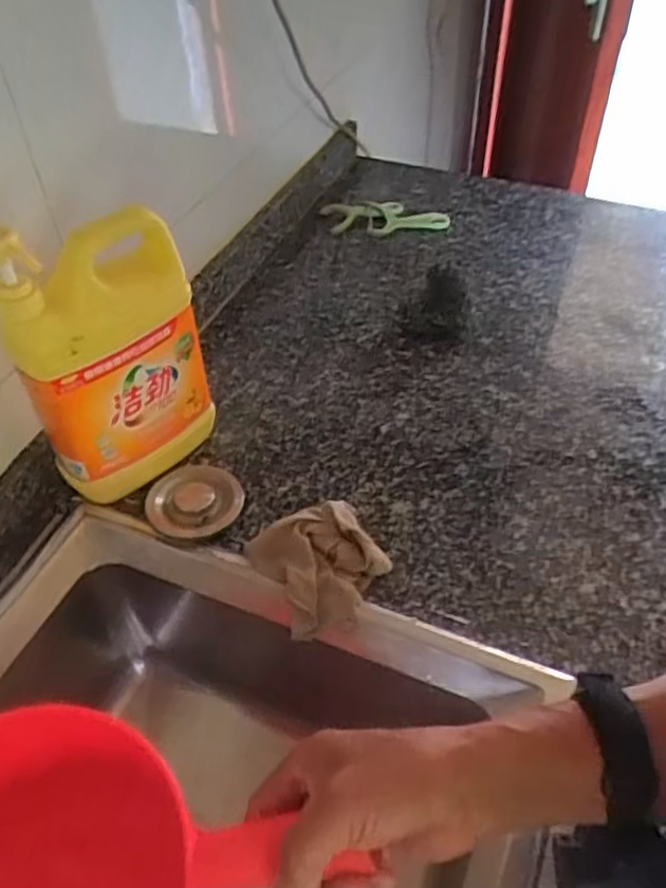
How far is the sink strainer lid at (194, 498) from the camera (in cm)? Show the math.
Edges: (144, 502), (244, 502)
True span ≈ 9.0 cm
Span in the image = 244 - 144 = 100 px
Focal length ≈ 710 px
Distance = focal length · true span / span in the image = 710 · 9.0 / 100 = 63.9 cm
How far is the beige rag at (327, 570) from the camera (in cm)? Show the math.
Edges: (290, 625), (392, 566)
True span ≈ 9.6 cm
Span in the image = √((392 - 290)² + (625 - 566)²) = 118 px
Distance = focal length · true span / span in the image = 710 · 9.6 / 118 = 57.8 cm
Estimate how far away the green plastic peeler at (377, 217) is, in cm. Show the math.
Edges: (320, 216), (449, 216)
True span ≈ 17.6 cm
Span in the image = 449 - 320 = 129 px
Distance = focal length · true span / span in the image = 710 · 17.6 / 129 = 96.9 cm
